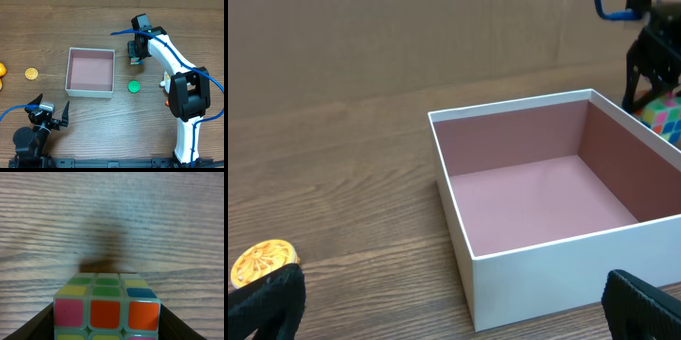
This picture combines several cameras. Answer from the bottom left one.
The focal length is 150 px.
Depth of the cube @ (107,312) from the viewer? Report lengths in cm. 7.7 cm.
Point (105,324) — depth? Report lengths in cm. 7.8 cm.
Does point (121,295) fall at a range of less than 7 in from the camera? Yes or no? Yes.
